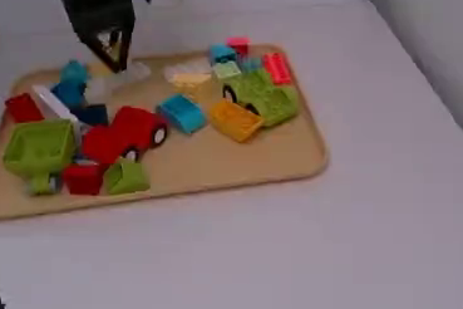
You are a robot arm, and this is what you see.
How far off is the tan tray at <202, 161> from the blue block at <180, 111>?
7.5 cm
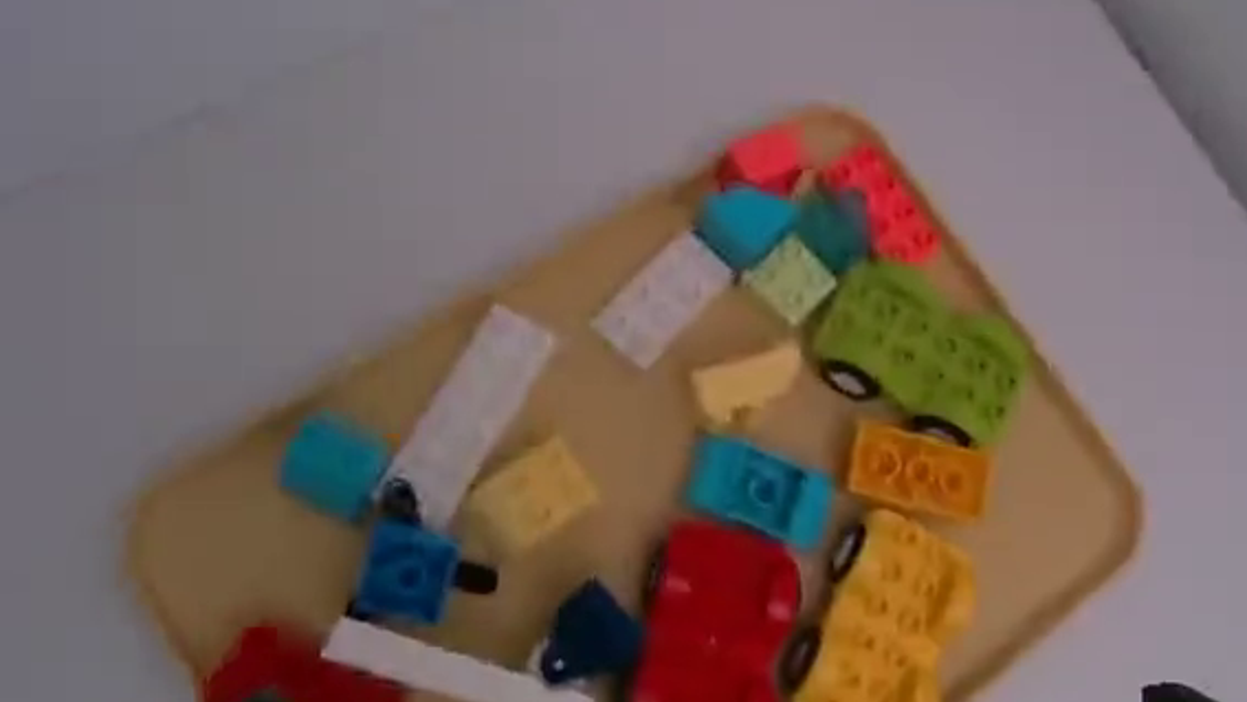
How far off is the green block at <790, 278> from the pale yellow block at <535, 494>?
14.9 cm
